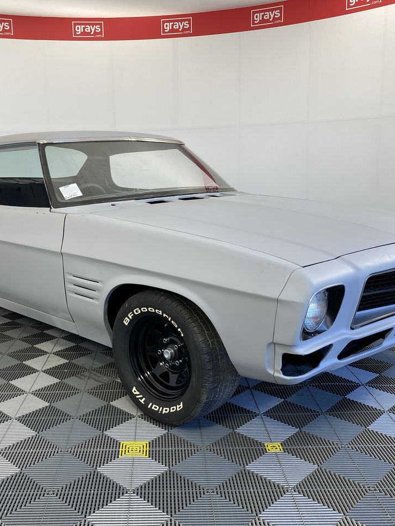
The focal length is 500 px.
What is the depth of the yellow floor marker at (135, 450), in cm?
216.8
